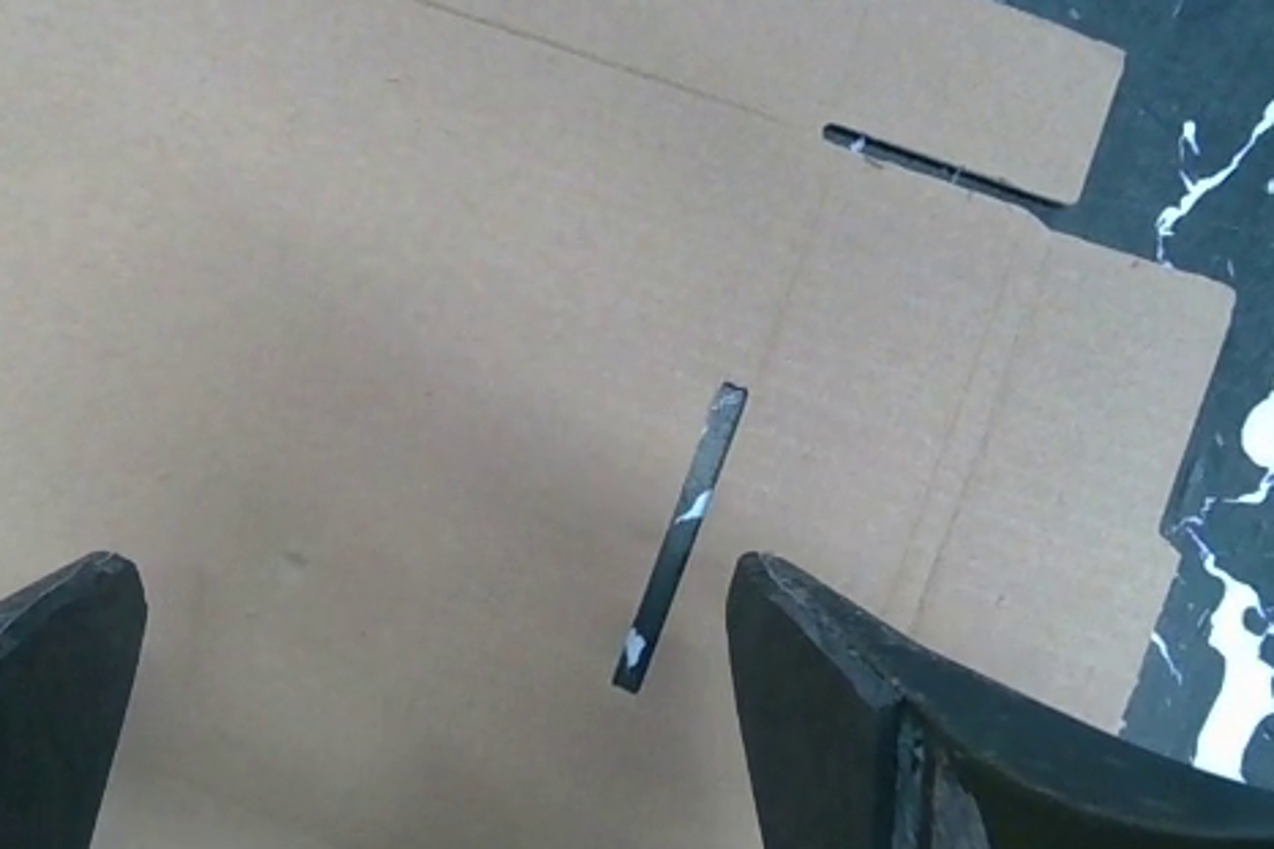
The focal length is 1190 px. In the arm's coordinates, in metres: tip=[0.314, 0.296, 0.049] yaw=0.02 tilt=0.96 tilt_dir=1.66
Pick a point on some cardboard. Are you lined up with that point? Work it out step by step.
Cardboard: pixel (216, 197)
Where the gripper would land if lowered straight down: (457, 574)
Offset right in the picture ≈ -0.038 m
Offset up in the picture ≈ 0.061 m
Picture right, in the arm's axes = (cos(yaw), sin(yaw)) = (cos(0.02), sin(0.02)) = (1.000, 0.020)
Picture up, in the arm's axes = (-sin(yaw), cos(yaw)) = (-0.020, 1.000)
Move = offset right × picture right + offset up × picture up = -0.038 × (1.000, 0.020) + 0.061 × (-0.020, 1.000) = (-0.039, 0.060) m
Target = tip + move = (0.314, 0.296) + (-0.039, 0.060) = (0.275, 0.356) m
Distance to move = √((-0.039)² + 0.060²) = 0.072 m
Lined up (within 0.02 m)? 0.072 ≥ 0.02, so no
